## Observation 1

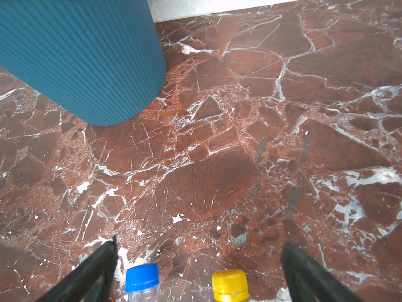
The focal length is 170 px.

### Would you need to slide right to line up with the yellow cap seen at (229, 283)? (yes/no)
Yes.

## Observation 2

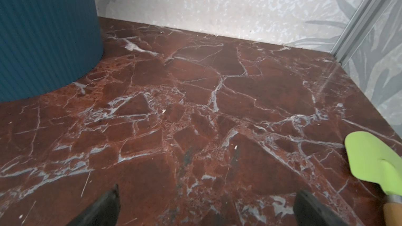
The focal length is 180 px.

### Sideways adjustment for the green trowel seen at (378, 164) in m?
0.204 m right.

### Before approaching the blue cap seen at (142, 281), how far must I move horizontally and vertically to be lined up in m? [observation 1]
Shift it 0.048 m left and 0.078 m down.

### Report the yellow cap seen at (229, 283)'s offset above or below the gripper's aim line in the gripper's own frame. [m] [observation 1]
Go 0.065 m down.

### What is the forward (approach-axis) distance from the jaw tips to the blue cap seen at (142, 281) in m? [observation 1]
0.027 m or so.

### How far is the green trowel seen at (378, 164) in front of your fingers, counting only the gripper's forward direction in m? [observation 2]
0.088 m forward.

